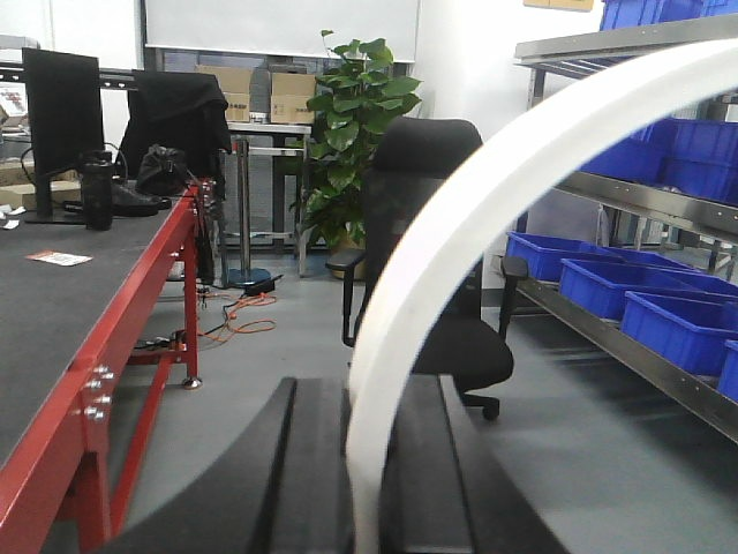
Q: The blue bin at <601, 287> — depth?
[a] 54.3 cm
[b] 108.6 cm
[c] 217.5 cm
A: [c]
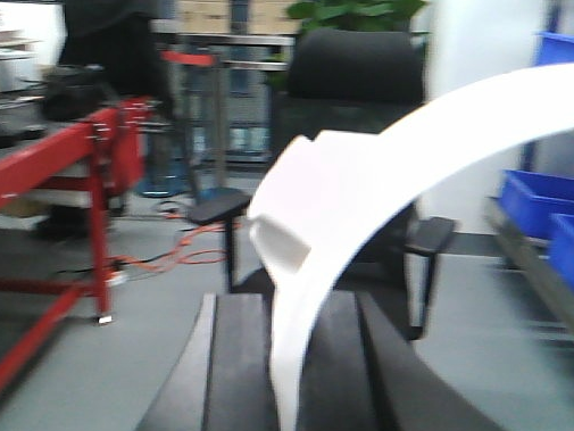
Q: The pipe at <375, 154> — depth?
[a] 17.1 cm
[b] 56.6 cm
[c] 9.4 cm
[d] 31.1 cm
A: [c]
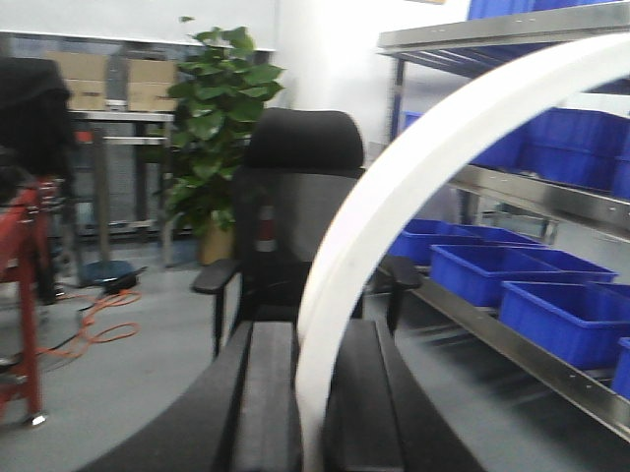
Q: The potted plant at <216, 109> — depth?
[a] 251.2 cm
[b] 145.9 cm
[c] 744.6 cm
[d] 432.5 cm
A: [a]
